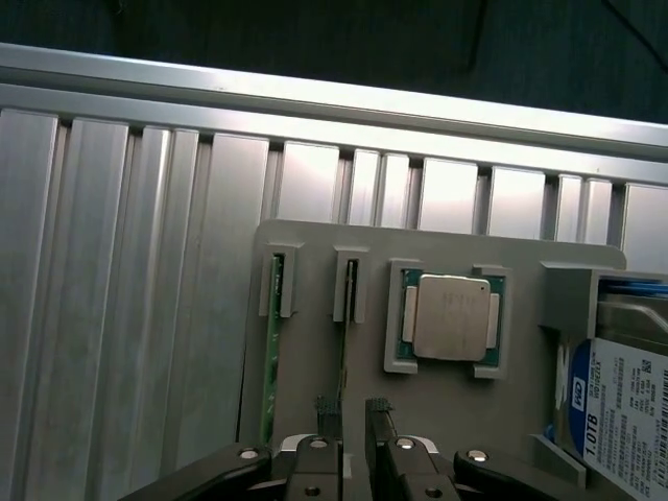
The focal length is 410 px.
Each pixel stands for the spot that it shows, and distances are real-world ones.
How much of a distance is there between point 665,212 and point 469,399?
0.523 feet

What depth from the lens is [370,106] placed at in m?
0.232

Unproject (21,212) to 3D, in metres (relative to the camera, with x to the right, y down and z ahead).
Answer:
(-0.172, -0.024, 0.224)

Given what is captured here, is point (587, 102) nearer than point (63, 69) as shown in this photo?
No

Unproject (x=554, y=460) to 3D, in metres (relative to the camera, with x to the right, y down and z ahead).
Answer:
(0.111, 0.103, 0.204)

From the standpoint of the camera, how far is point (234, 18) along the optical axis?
42.83 inches

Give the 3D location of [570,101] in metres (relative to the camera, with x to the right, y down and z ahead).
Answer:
(0.655, -0.424, 1.123)

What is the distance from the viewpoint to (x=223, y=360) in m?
0.225

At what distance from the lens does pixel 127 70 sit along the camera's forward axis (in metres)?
0.227

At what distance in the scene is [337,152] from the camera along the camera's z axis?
9.11 inches

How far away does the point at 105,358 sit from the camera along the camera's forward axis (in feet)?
0.735

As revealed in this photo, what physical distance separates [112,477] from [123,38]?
1178mm

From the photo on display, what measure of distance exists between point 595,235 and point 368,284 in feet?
0.444

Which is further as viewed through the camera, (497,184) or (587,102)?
(587,102)

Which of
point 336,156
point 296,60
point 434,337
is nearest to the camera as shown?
point 434,337

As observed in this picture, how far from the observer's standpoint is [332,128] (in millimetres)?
232

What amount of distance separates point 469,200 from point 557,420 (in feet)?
0.412

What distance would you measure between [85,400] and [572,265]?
27.9 centimetres

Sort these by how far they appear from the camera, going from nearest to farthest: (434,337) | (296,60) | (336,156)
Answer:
(434,337) < (336,156) < (296,60)

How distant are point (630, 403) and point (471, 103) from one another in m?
0.168

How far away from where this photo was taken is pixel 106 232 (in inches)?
8.89

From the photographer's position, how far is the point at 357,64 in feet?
3.600

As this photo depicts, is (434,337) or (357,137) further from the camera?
(357,137)
